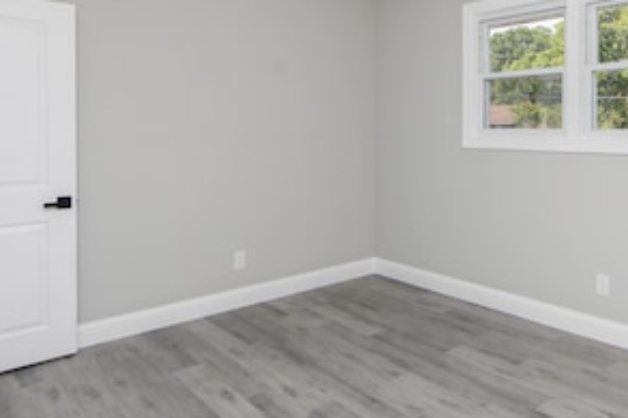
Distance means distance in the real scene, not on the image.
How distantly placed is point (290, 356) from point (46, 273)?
1479mm

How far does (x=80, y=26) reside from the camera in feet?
12.3

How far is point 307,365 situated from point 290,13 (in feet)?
8.73

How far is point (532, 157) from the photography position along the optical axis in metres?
3.70

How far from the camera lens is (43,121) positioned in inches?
140

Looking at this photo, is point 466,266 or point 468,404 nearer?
point 468,404

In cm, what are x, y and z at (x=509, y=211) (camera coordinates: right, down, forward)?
(143, 1, 393)

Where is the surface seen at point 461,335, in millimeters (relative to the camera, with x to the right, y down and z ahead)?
(988, 807, 3686)

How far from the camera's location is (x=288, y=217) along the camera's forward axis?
15.5ft

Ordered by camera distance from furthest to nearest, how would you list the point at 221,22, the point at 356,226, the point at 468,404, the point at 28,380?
the point at 356,226, the point at 221,22, the point at 28,380, the point at 468,404

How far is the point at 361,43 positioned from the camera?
193 inches

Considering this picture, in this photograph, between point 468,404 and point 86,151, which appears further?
point 86,151

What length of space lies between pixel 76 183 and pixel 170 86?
869 millimetres

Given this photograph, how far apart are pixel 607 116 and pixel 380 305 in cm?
215

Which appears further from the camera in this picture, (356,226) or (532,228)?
(356,226)

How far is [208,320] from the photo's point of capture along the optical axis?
169 inches

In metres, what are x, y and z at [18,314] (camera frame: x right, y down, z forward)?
(-1.57, 0.54, 3.65)

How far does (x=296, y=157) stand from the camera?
4707mm

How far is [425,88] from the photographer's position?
14.8 ft

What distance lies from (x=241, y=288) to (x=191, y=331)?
543 millimetres

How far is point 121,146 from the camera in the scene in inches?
157

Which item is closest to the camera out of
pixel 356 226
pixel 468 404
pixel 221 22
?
pixel 468 404

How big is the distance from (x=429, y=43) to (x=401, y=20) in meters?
0.42
